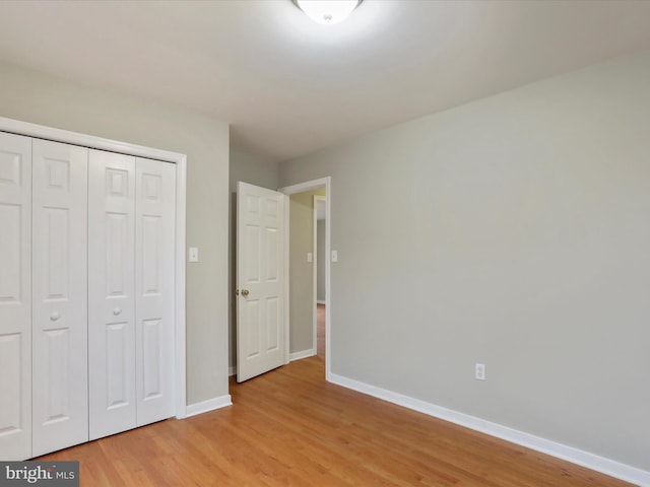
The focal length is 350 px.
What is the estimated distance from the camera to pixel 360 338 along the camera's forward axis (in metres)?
3.44

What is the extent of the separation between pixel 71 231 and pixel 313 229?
2.85 meters

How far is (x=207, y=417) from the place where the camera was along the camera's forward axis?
2785 millimetres

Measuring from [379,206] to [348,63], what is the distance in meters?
1.42

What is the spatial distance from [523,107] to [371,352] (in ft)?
7.77

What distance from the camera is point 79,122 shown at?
239cm

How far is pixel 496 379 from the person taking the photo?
2529 millimetres

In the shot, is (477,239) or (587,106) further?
(477,239)

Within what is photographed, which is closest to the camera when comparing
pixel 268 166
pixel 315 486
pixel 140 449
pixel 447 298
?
pixel 315 486

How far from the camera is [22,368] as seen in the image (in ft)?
7.09

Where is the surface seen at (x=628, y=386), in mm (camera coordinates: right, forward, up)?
(1750, 2033, -824)

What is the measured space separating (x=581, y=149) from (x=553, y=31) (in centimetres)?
76

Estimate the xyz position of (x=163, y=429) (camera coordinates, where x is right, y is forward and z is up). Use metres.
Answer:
(-1.19, 2.58, -1.36)

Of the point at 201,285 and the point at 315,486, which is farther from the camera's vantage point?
the point at 201,285

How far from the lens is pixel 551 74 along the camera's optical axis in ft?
7.50

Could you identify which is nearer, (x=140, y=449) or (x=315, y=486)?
(x=315, y=486)

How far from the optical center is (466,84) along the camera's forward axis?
243 centimetres

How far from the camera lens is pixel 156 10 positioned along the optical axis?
170 centimetres

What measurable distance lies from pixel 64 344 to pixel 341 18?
256 cm

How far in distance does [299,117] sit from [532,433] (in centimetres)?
290

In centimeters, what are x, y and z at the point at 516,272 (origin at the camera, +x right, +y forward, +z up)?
(134, 246, -20)

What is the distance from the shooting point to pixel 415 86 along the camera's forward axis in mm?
2465

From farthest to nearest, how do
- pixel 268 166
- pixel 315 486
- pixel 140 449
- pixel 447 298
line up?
1. pixel 268 166
2. pixel 447 298
3. pixel 140 449
4. pixel 315 486
